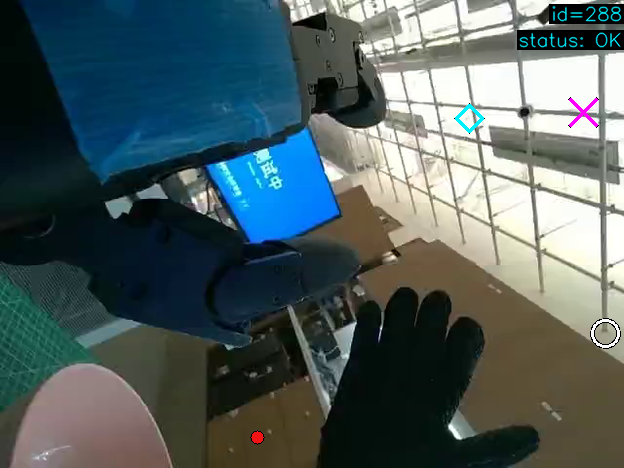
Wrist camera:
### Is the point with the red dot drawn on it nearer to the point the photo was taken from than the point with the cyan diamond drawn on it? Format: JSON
{"answer": true}

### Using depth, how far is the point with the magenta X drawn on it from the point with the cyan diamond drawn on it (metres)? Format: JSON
{"answer_m": 1.26}

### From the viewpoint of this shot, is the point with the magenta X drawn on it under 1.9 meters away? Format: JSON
{"answer": false}

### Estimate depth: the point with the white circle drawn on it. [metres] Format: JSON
{"answer_m": 2.80}

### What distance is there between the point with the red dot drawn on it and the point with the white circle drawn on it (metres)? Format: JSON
{"answer_m": 2.61}

